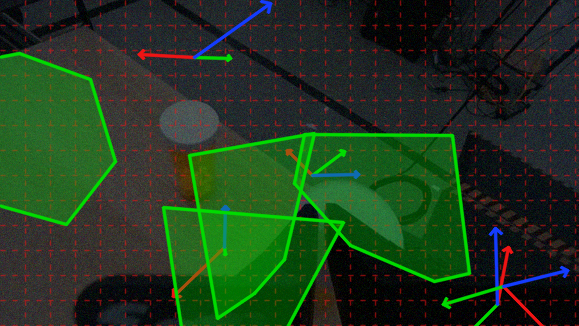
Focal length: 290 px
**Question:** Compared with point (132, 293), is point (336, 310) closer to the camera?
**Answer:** Nope.

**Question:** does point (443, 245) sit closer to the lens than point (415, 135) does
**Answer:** Yep.

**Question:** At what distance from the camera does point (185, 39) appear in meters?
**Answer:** I'd estimate 1.76 m.

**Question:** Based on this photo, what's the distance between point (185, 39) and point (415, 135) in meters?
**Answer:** Close to 1.50 m.

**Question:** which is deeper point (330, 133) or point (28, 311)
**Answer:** Point (330, 133) is the more distant one.

